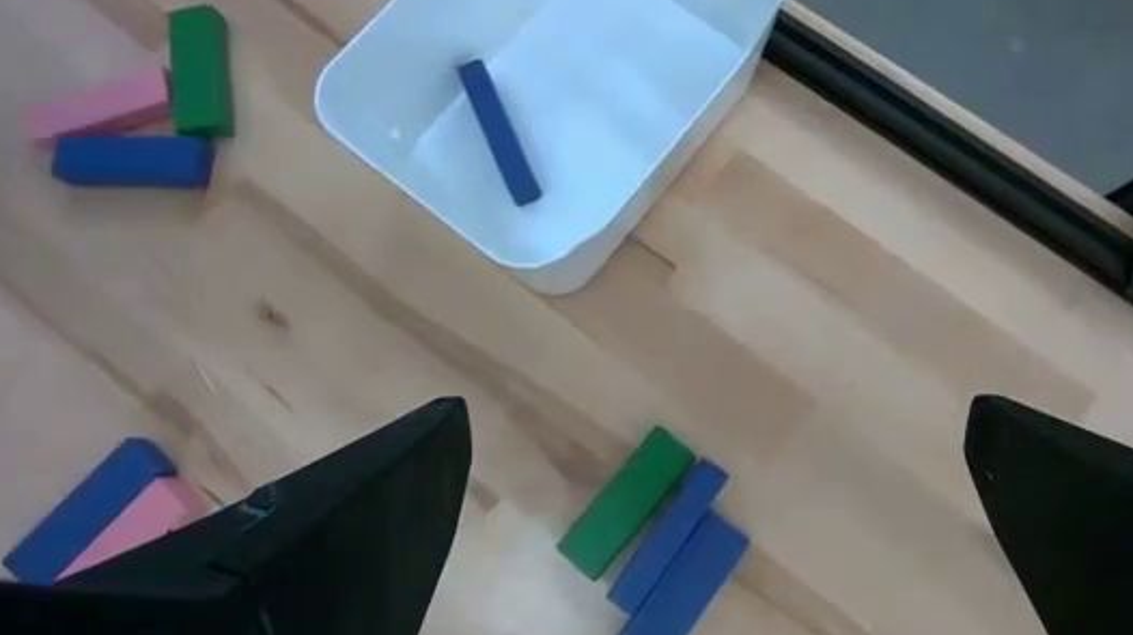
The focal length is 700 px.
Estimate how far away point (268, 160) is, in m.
0.381
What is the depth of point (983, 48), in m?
1.343
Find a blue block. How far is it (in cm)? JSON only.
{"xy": [707, 478], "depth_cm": 31.9}
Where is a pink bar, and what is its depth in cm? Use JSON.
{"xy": [123, 104], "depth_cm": 37.2}
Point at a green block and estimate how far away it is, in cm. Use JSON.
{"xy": [612, 519], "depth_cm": 32.4}
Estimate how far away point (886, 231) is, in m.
0.370
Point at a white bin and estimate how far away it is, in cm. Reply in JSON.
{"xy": [612, 20], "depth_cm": 39.4}
